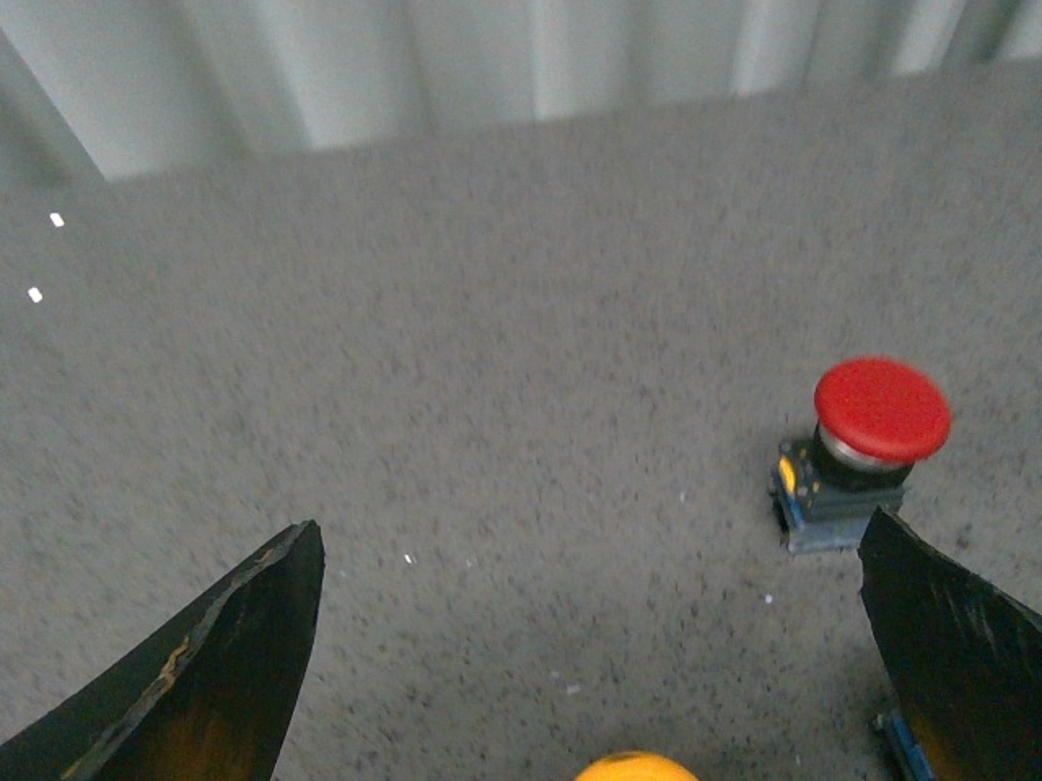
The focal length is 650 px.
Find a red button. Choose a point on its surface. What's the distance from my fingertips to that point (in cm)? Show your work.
Where the fingertips would meet: pixel (577, 537), depth ~ 10.2 cm
Red button: pixel (880, 405), depth ~ 19.2 cm
Ahead = object depth - fingertip depth = 19.2 - 10.2 = 9.0 cm
Right of the fingertips ~ 9.8 cm
Down from the fingertips ~ -2.0 cm
Straight-line distance = sqrt(ahead**2 + right**2 + down**2) = sqrt(9.0**2 + 9.8**2 + (-2.0)**2) = 13.5 cm
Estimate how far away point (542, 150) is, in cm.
44.0
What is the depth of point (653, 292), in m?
0.341
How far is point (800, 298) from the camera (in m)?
0.327
